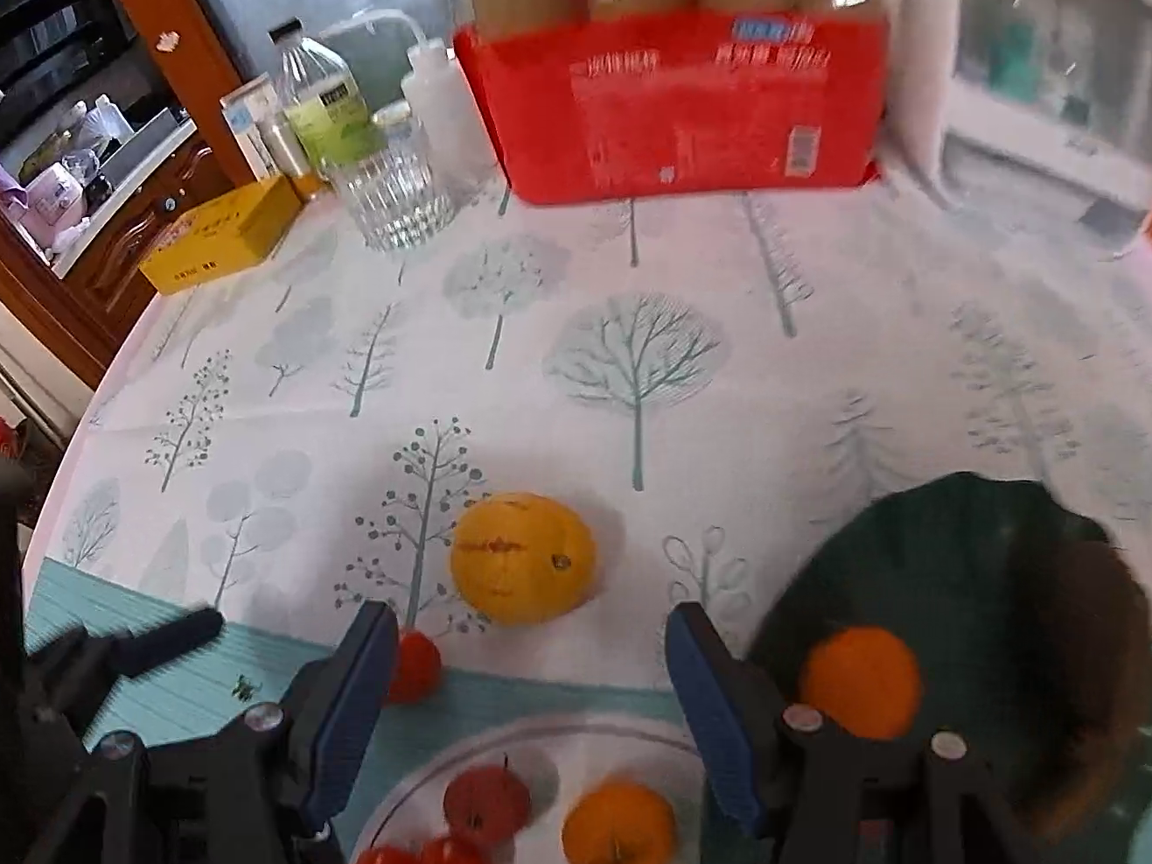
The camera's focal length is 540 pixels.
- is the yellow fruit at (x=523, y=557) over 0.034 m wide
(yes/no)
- Yes
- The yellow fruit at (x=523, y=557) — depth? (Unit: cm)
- About 18.3 cm from the camera.
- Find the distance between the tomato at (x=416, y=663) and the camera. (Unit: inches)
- 7.8 in, roughly.
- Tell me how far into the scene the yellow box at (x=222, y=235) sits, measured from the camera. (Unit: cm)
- 41.2 cm or so.
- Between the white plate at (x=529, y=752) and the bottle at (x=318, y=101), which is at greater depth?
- The bottle is the farther one.
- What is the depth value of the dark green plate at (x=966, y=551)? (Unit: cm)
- 16.8 cm or so.
